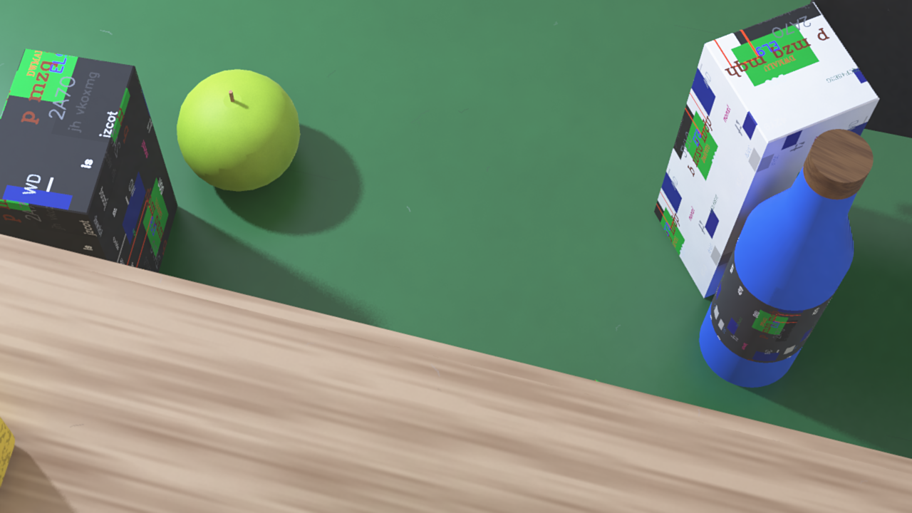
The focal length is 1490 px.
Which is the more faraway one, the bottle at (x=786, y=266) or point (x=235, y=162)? Point (x=235, y=162).
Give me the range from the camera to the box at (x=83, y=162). Roughly 30.9 inches.
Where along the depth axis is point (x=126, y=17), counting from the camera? Roughly 40.3 inches.
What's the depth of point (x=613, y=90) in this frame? Roughly 39.6 inches.
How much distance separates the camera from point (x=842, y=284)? Roughly 37.2 inches.
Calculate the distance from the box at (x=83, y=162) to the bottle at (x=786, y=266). Roughly 14.7 inches.
